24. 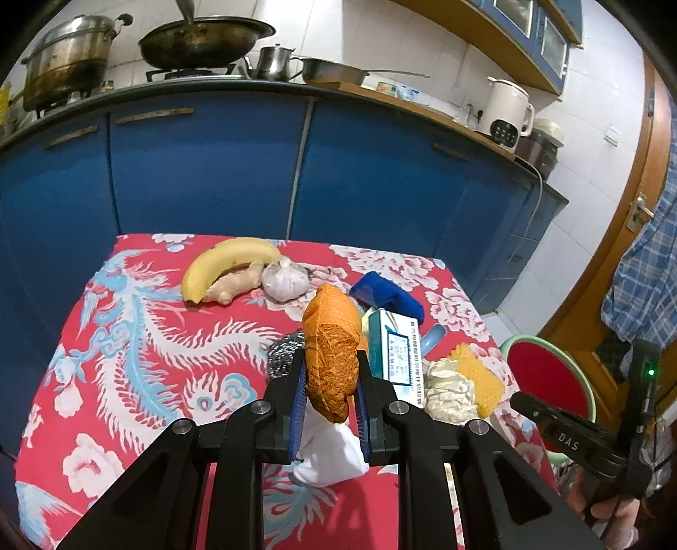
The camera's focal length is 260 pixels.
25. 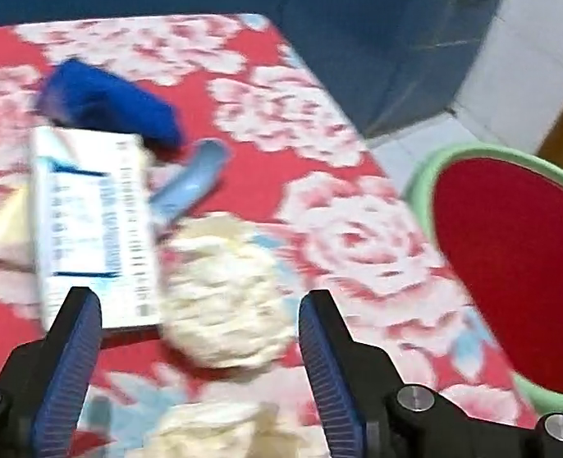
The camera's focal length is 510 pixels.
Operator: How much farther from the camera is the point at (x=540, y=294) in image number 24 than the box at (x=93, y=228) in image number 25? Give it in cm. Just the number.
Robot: 84.8
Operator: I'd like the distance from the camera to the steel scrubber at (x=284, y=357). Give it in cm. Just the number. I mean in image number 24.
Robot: 19.5
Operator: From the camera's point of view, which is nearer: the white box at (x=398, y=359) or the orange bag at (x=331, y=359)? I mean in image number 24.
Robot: orange bag
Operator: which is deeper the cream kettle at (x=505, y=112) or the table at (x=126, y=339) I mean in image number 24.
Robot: cream kettle
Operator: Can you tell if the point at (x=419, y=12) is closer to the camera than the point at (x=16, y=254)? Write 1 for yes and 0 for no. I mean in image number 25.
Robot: 0
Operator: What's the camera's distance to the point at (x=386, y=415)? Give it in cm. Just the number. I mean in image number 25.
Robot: 8.0
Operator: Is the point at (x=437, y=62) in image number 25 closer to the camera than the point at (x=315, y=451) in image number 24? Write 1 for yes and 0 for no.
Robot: 0
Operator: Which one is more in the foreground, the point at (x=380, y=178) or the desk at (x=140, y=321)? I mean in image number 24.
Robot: desk at (x=140, y=321)
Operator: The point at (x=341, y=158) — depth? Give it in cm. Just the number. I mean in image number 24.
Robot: 48.1
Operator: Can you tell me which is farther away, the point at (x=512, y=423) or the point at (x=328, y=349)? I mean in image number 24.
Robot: point at (x=512, y=423)
